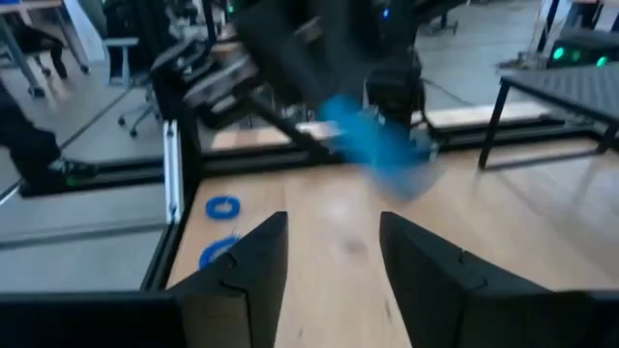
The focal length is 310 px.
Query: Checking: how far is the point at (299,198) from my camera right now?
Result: 18.6 in
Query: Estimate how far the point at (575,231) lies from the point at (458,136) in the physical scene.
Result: 9.7 in
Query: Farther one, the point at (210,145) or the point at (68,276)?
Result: The point at (68,276)
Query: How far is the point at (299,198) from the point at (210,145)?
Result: 10.2 in
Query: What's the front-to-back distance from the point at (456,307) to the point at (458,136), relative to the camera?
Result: 20.3 in
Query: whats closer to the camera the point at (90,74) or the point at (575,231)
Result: The point at (575,231)
